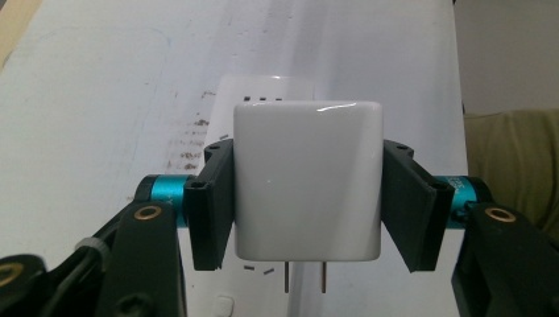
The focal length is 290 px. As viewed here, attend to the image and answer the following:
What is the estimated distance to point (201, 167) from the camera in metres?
0.26

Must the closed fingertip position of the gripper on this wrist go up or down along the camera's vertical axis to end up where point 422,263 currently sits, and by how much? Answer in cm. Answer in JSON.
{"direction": "down", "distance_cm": 2.0}

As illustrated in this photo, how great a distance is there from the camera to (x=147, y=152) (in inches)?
10.83

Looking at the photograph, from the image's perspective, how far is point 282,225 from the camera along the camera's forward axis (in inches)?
3.69

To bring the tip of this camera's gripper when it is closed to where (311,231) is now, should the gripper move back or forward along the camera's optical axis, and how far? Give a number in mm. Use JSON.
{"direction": "back", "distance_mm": 20}

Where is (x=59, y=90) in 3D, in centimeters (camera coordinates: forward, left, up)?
(31.5, 24.4, 7.6)

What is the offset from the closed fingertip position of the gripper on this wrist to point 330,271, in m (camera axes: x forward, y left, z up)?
(0.106, -0.029, -0.079)

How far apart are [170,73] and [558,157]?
0.45 meters

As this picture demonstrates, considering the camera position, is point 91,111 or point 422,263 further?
point 91,111

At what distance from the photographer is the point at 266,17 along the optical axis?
0.32 meters

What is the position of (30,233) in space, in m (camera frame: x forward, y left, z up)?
(0.259, 0.227, -0.068)

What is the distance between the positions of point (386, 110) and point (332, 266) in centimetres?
14.6

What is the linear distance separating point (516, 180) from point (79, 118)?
0.51 meters

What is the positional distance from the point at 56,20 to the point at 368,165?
443mm

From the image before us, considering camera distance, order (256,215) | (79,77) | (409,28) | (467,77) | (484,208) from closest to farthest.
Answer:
(484,208) < (256,215) < (409,28) < (79,77) < (467,77)

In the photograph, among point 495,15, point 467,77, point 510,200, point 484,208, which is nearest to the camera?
point 484,208

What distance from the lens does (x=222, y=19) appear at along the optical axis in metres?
0.33

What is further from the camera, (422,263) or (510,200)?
(510,200)

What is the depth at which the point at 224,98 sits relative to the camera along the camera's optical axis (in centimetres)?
25.2

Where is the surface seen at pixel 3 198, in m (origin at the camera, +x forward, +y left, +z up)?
(0.274, 0.266, -0.039)

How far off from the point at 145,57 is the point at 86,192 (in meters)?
0.16

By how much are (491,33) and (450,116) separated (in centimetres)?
114.5

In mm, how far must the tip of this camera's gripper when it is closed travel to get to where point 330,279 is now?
137

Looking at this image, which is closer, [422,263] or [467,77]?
[422,263]

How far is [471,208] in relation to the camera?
72mm

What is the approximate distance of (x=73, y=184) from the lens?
0.27 meters

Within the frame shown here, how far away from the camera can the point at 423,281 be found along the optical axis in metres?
0.21
